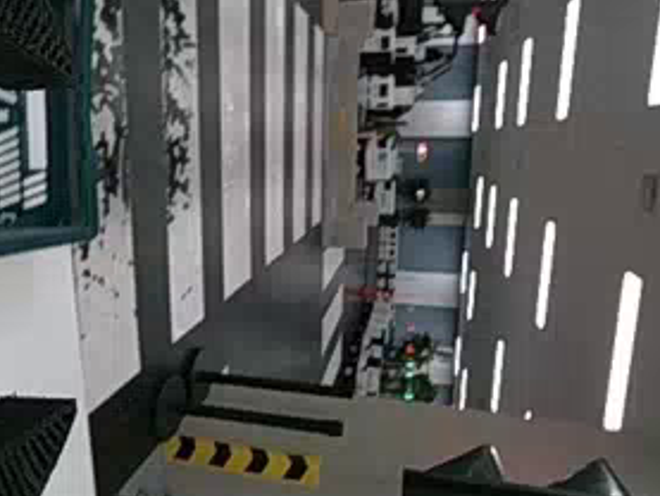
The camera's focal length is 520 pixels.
The depth at the point at [534, 172] is 7.25 metres.
The depth at the point at [303, 158] is 5.34 metres.
The depth at the point at [546, 416] is 5.85 metres.
